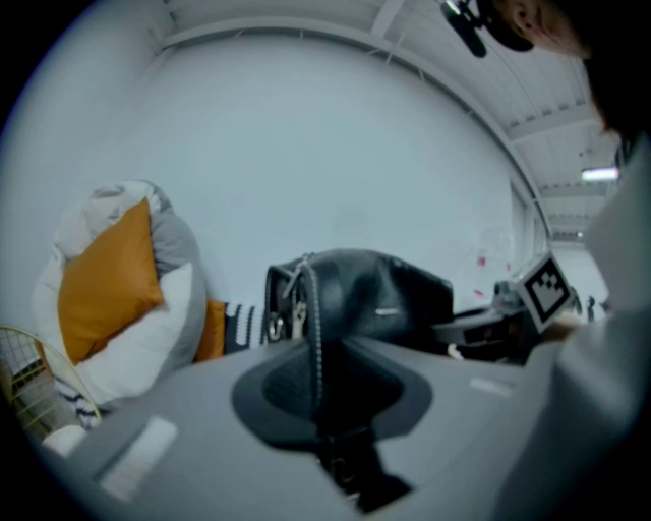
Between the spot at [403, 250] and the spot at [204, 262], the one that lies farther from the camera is the spot at [403, 250].
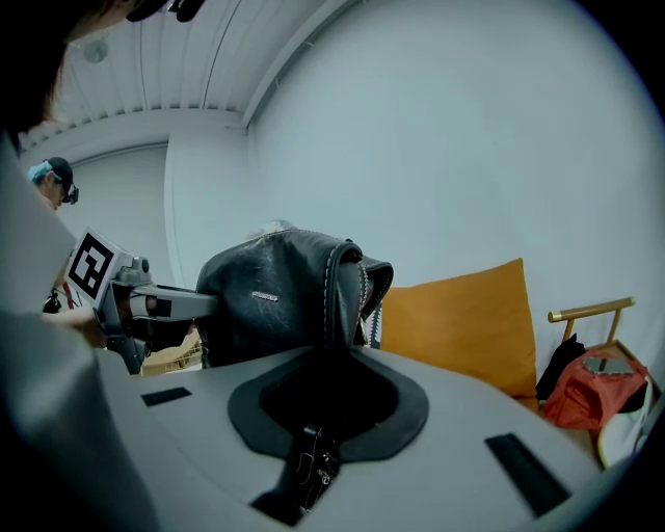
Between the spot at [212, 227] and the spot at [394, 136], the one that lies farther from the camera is the spot at [212, 227].
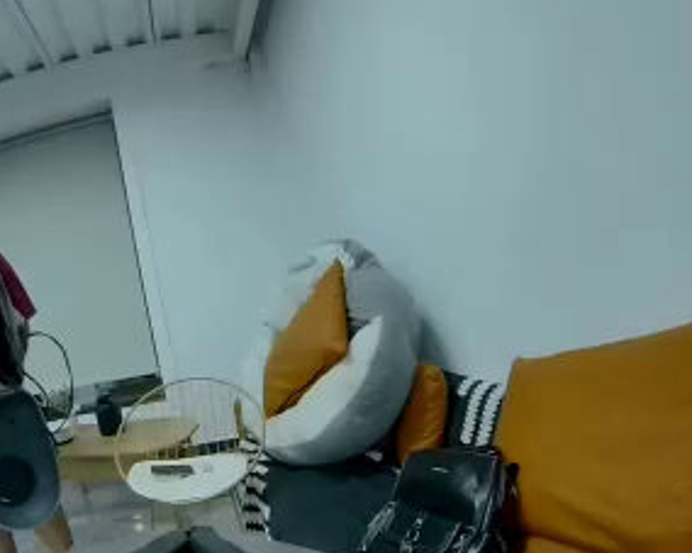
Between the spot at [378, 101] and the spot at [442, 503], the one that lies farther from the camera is the spot at [378, 101].
